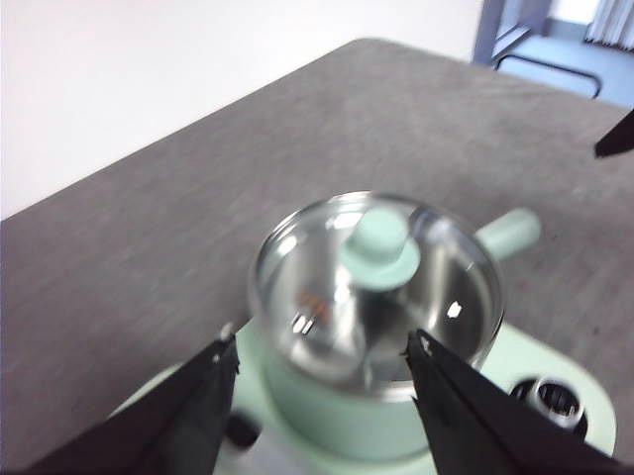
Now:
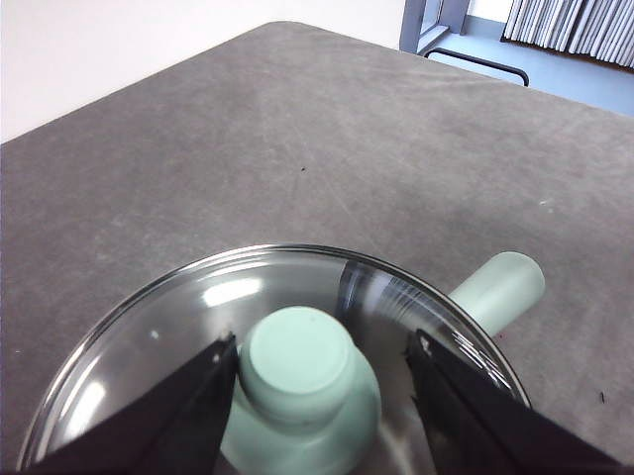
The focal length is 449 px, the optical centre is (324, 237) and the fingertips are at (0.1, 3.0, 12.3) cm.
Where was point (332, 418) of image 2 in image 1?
[396, 259]
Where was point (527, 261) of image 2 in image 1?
[531, 215]
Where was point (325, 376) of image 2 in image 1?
[394, 235]
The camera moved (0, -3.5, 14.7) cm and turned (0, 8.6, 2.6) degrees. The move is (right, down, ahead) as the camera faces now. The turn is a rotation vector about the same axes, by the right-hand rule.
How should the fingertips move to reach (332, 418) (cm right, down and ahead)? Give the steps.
Match in image 1: (396, 259)
Lens distortion: small
Corrected for the turn = (396, 259) rotated by (0, -8.6, -2.6) degrees = (329, 257)
Parallax in y = 257 − 418 = -161 px
Pixels from centre = 257 − 237 = 20 px
Depth = (focal length × move down − pixels from centre × move ahead) ÷ parallax = (449 × (-3.5) − 20 × 14.7) ÷ (-161) = (-1571.5 − 294) ÷ (-161) = -1865.5 ÷ (-161) = 11.6 cm
Right of the camera = (x − centre x) × depth ÷ focal length = (332 − 324) × 11.6 ÷ 449 = 0.2 cm
Down from the camera = (y − centre y) × depth ÷ focal length = (418 − 237) × 11.6 ÷ 449 = 4.7 cm
Offset = (right, down, depth) − fingertips = (0.2, 4.7, 11.6) − (0.1, 3.0, 12.3) = (0.1, 1.7, -0.7) cm
If I closed now, would that point be between the fingertips? maybe
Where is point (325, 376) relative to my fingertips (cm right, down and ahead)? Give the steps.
Match in image 1: (394, 235)
Lens distortion: small
Corrected for the turn = (394, 235) rotated by (0, -8.6, -2.6) degrees = (326, 233)
Parallax in y = 233 − 376 = -143 px
Pixels from centre = 233 − 237 = -4 px
Depth = (focal length × move down − pixels from centre × move ahead) ÷ parallax = (449 × (-3.5) − (-4) × 14.7) ÷ (-143) = (-1571.5 − (-58.8)) ÷ (-143) = -1512.7 ÷ (-143) = 10.6 cm
Right of the camera = (x − centre x) × depth ÷ focal length = (325 − 324) × 10.6 ÷ 449 = 0.0 cm
Down from the camera = (y − centre y) × depth ÷ focal length = (376 − 237) × 10.6 ÷ 449 = 3.3 cm
Offset = (right, down, depth) − fingertips = (0.0, 3.3, 10.6) − (0.1, 3.0, 12.3) = (-0.1, 0.3, -1.7) cm
If I closed now, would that point be between the fingertips? yes
